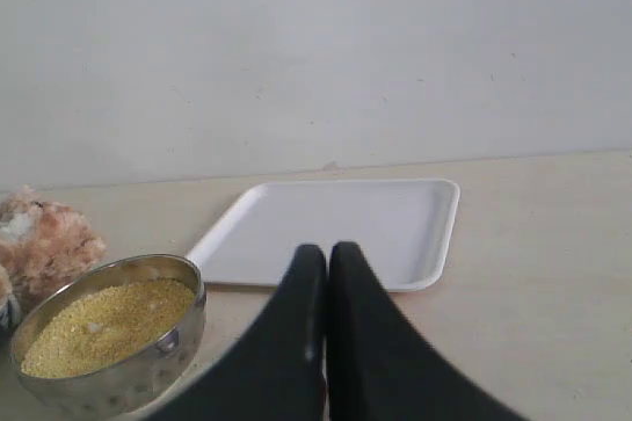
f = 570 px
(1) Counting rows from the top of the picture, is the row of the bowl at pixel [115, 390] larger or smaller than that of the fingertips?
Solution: larger
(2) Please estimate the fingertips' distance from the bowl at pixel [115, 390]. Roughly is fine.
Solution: about 32 centimeters
